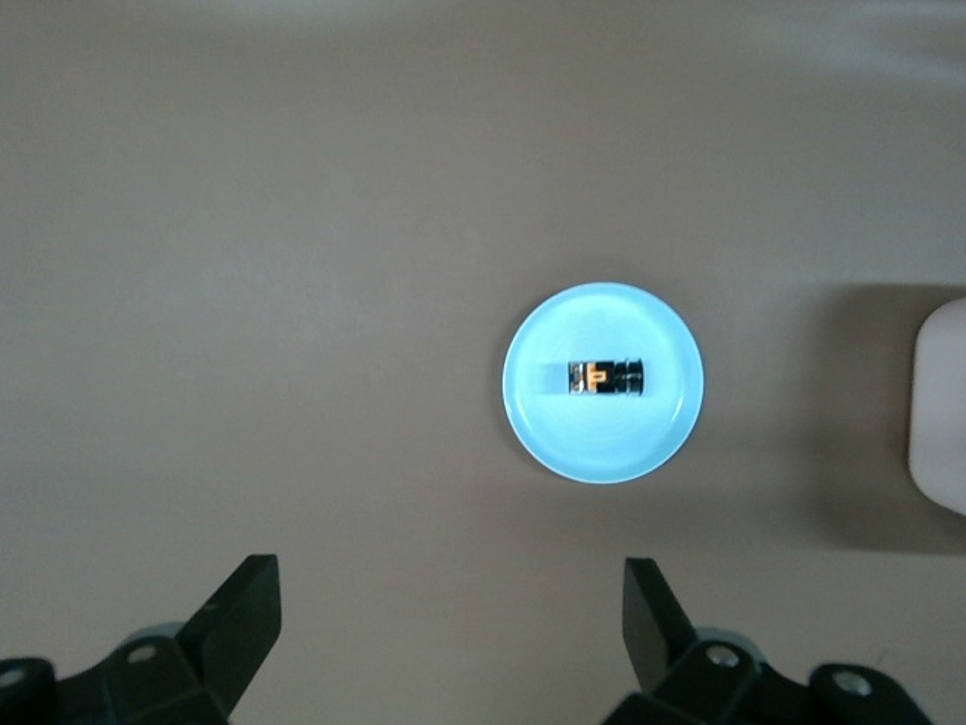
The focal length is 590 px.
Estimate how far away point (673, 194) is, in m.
0.556
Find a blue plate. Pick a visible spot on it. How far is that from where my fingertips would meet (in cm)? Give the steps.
Where the fingertips would meet: at (451, 590), depth ≈ 16.4 cm
Blue plate: at (592, 438), depth ≈ 55.9 cm
Ahead = object depth - fingertip depth = 55.9 - 16.4 = 39.5 cm
Right of the fingertips ≈ 11.0 cm
Down from the fingertips ≈ 0.4 cm
Distance = √(ahead² + right² + down²) = √(39.5² + 11.0² + 0.4²) = 41.0 cm
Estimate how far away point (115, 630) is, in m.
0.571
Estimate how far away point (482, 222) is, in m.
0.557
